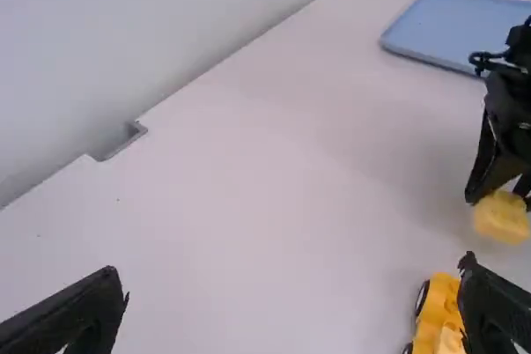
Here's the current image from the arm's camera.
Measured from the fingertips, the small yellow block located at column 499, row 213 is twenty-four centimetres away.
